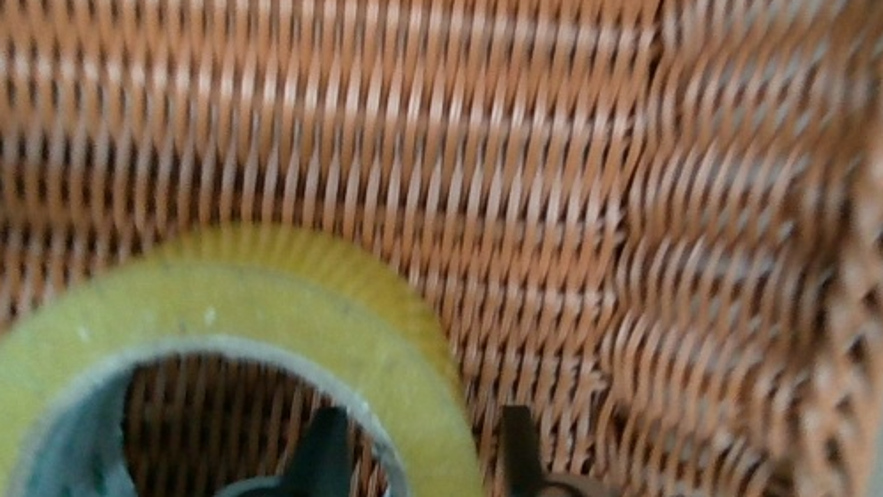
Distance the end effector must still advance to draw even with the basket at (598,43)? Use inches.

Roughly 0.8 inches ahead of the tips.

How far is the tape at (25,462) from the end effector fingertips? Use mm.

It's 82 millimetres.

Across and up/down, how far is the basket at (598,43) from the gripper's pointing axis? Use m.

Move the gripper 0.044 metres to the right and 0.096 metres up.

